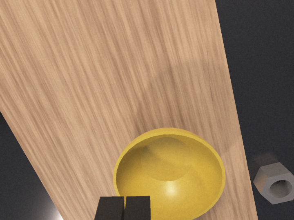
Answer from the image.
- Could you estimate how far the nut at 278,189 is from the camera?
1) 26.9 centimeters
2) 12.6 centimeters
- 1) 26.9 centimeters
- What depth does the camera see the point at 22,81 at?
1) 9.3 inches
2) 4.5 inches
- 1) 9.3 inches
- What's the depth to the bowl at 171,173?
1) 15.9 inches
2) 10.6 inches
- 2) 10.6 inches
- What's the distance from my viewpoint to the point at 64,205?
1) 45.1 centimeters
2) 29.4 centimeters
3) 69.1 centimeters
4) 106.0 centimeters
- 2) 29.4 centimeters
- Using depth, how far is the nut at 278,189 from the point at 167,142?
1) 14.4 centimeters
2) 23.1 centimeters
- 1) 14.4 centimeters
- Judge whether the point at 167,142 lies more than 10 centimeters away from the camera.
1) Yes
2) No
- 1) Yes
